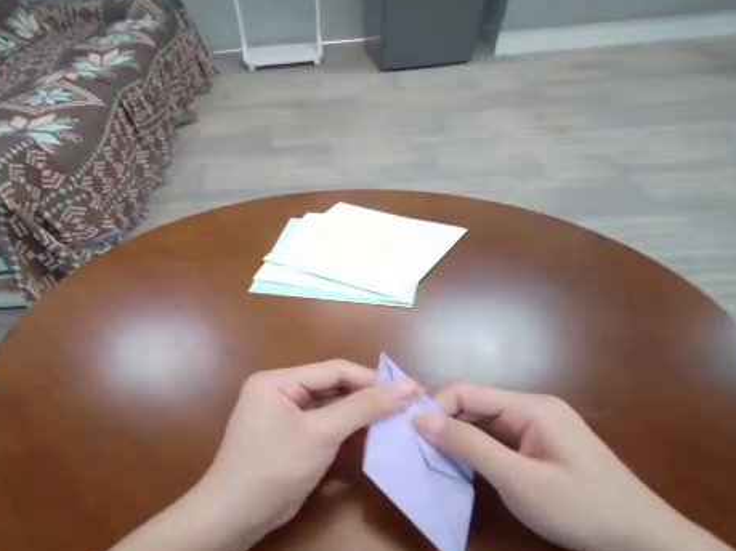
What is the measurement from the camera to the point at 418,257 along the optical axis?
1.651 feet

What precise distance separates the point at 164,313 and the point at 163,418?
0.469 feet

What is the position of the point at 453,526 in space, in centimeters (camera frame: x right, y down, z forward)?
(4.2, 16.0, 23.2)

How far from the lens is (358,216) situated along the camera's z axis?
56.3 cm

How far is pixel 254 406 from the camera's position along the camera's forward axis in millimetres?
240

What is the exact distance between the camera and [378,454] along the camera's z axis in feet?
0.781

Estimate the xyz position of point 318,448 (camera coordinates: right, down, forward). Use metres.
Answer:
(-0.022, 0.104, 0.216)

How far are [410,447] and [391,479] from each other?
0.022 metres

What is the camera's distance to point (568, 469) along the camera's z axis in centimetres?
21.5

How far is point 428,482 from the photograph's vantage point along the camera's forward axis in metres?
0.236

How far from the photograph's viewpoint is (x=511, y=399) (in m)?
0.249

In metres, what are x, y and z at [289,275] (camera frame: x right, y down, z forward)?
(-0.074, 0.001, 0.473)

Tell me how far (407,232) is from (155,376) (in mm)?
311

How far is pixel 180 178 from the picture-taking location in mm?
2051

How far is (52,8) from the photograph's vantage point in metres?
2.919
